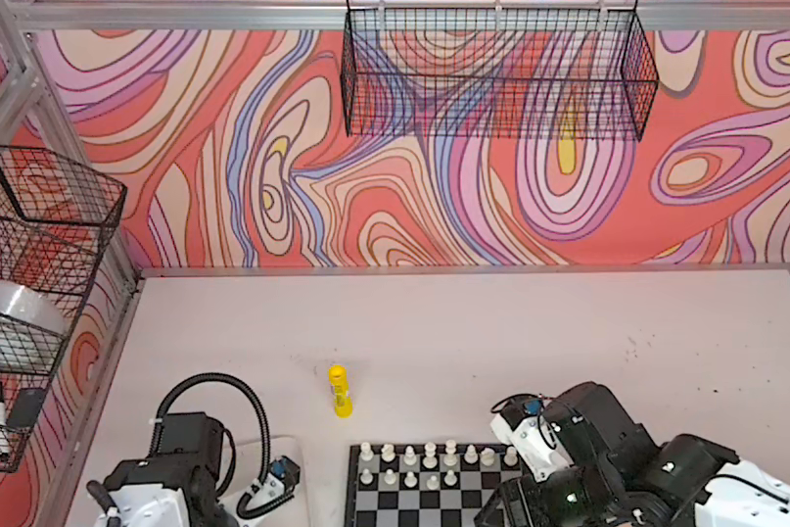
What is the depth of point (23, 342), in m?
0.732
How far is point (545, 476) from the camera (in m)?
0.734
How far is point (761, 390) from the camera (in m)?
1.088
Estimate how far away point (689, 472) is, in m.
0.590
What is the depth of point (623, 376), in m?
1.106
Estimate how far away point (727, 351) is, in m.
1.135
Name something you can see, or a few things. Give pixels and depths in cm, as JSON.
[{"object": "clear tape roll", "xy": [25, 311], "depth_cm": 72.9}, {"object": "yellow glue stick", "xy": [343, 404], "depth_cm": 102.7}]
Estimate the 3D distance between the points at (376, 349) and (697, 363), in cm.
50.5
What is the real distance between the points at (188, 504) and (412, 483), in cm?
38.0
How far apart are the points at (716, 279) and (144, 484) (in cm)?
101.9
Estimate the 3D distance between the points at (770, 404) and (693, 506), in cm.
60.5
